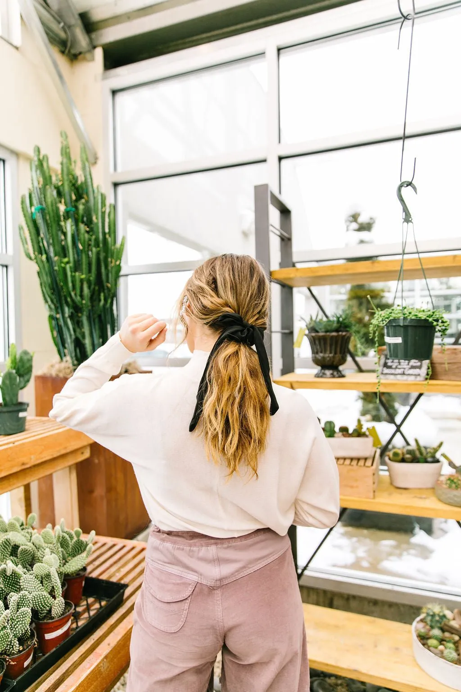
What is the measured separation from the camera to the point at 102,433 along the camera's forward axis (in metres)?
0.97

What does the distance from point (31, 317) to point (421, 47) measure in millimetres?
2543

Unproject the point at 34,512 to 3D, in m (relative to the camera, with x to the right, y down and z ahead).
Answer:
(-1.14, 0.97, 2.58)

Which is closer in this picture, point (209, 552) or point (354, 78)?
point (209, 552)

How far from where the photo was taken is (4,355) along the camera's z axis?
97.7 inches

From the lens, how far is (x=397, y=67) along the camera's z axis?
2279 mm

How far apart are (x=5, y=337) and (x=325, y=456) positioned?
2116mm

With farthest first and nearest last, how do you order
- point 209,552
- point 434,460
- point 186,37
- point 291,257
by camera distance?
point 186,37 > point 291,257 > point 434,460 > point 209,552

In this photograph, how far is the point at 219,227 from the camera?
2674 millimetres

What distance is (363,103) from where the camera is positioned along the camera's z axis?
2.36m

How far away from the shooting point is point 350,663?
1658 mm

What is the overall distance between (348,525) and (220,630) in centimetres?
159

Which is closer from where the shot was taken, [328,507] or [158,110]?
[328,507]

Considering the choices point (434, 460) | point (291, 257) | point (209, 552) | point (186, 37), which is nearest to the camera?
point (209, 552)

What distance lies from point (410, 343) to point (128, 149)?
2304mm

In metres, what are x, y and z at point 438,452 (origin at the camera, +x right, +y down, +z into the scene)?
(1.03, 0.53, 2.19)

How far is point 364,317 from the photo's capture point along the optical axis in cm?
229

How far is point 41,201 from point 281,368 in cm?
151

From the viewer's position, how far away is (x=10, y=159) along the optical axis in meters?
2.45

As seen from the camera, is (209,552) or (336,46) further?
(336,46)

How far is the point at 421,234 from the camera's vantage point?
7.29ft

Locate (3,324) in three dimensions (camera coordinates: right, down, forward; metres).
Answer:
(-1.27, -0.12, 2.49)

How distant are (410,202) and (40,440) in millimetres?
2075
